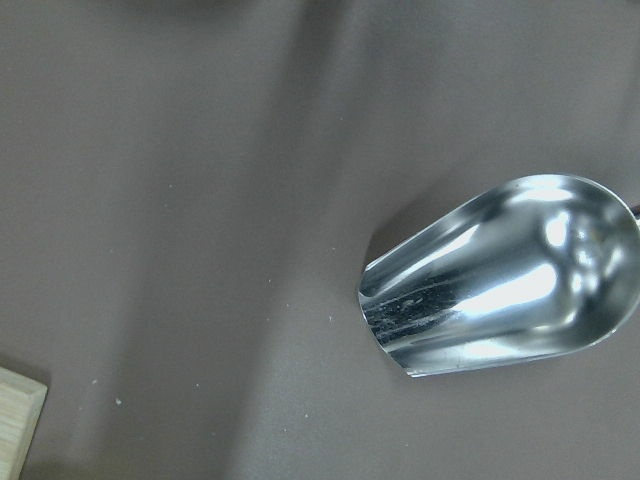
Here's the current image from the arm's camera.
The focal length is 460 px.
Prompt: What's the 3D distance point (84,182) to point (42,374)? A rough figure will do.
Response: ~125 millimeters

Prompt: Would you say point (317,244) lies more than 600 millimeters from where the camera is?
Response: No

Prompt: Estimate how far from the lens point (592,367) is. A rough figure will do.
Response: Its depth is about 285 millimeters.

